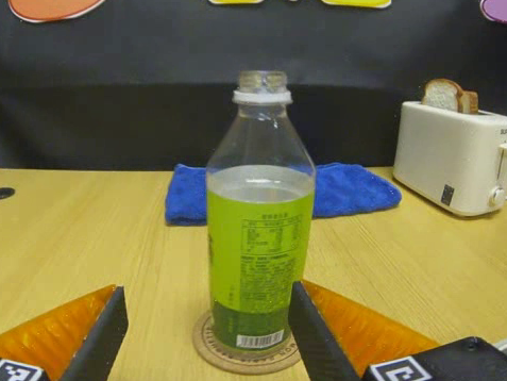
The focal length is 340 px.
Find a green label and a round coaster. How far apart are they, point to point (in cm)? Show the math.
Green label: at (255, 230), depth ~ 15.0 cm
Round coaster: at (218, 355), depth ~ 17.6 cm
Offset in the image plane ~ 10.4 cm
Depth offset = 17.6 - 15.0 = 2.6 cm
Total distance = sqrt(offset in the image plane**2 + depth offset**2) = sqrt(10.4**2 + 2.6**2) = 10.7 cm
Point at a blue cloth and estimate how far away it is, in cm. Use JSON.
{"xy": [355, 191], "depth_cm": 41.9}
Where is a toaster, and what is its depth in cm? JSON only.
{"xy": [454, 145], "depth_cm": 34.8}
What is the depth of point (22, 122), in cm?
57.8
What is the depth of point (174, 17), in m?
0.52
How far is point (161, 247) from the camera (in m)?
0.33
